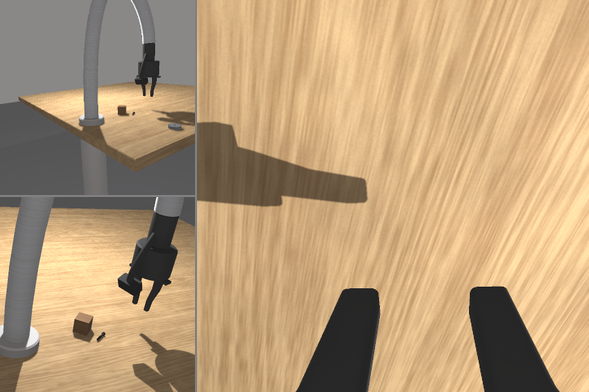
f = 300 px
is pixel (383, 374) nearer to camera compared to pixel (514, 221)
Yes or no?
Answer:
no
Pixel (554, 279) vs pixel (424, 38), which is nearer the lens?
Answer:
It looks like pixel (424, 38) is nearer.
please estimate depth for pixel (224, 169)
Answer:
Depth: 12.8 centimeters.
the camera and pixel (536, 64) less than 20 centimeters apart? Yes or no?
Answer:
yes
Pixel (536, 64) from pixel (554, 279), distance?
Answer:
I'd say 10.1 centimeters.
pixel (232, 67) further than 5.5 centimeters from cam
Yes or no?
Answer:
yes
